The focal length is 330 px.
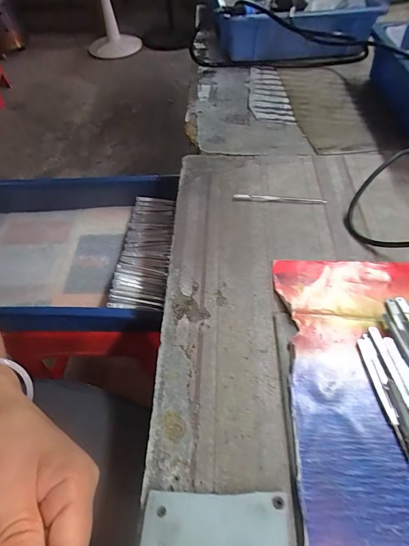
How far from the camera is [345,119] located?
50.3 centimetres

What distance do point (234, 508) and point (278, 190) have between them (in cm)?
32.7

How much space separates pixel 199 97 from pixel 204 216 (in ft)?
0.921

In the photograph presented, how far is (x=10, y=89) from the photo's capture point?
176.1 centimetres

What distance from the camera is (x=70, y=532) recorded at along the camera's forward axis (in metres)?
0.175

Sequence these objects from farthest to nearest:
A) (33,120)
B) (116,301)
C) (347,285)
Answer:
1. (33,120)
2. (116,301)
3. (347,285)

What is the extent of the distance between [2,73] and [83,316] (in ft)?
6.409

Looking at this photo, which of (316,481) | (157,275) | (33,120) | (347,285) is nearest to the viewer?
(316,481)

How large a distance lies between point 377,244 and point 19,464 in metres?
0.357

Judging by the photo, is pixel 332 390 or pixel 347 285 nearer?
pixel 332 390

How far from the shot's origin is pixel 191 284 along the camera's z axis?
1.094ft

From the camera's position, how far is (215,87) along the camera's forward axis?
22.66 inches

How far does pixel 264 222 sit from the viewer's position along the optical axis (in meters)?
0.377

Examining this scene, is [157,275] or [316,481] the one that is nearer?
[316,481]

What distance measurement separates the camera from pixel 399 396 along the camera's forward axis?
0.258 m

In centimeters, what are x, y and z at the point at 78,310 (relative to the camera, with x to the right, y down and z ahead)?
(-16.5, 5.0, 43.5)

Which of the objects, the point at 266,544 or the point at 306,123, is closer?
the point at 266,544

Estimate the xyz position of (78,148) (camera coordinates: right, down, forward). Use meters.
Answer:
(-0.564, -0.556, 1.482)

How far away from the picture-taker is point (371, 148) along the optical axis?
0.455 meters

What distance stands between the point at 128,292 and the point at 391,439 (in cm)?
32.9

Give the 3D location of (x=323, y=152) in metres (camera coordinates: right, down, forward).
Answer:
(0.162, -0.165, 0.453)

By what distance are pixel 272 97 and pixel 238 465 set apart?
1.745 feet

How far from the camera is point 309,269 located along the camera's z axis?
34.0 cm
